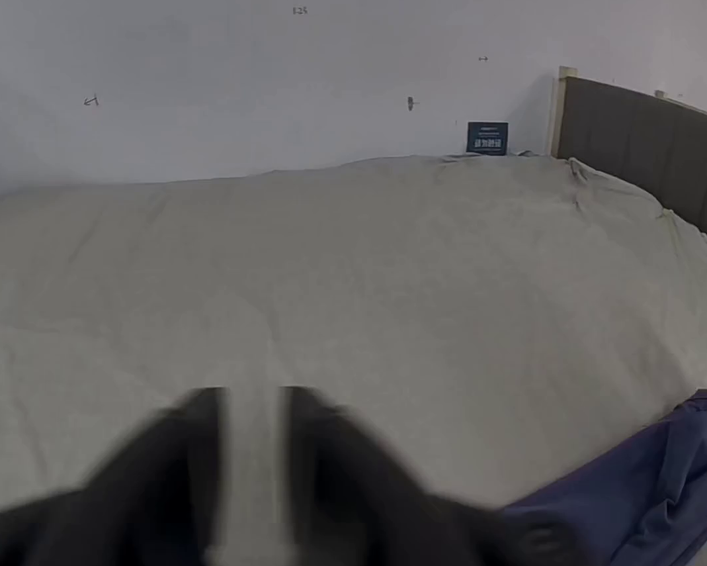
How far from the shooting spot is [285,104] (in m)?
0.991

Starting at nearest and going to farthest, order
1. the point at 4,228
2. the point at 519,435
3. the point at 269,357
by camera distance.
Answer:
the point at 519,435, the point at 269,357, the point at 4,228

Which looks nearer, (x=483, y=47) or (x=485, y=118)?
(x=483, y=47)

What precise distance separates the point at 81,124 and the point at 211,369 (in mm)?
955

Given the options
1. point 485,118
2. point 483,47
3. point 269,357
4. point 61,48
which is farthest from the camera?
point 485,118

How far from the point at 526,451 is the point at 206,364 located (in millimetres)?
367

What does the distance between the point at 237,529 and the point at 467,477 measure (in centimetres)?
21.1

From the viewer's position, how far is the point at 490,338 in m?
0.486

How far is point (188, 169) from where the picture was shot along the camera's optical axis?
1.012 metres

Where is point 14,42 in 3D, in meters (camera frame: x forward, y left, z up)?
(0.613, 0.964, 0.701)

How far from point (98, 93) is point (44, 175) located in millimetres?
346

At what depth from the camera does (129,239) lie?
635mm

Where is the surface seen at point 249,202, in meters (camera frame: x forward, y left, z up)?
(0.822, 0.236, 0.185)

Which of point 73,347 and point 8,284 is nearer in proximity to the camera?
point 73,347

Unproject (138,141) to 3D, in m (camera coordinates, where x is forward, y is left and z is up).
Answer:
(0.920, 0.623, 0.415)

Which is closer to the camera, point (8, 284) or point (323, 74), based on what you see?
point (8, 284)

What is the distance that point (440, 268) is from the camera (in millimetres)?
615

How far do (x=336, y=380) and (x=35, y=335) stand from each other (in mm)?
410

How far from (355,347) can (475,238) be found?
370 millimetres

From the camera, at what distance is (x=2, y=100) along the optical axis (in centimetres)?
69.2

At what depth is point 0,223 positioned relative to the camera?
25.02 inches

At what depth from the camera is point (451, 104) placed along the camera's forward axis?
1.129 metres

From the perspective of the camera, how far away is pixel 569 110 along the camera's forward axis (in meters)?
1.105
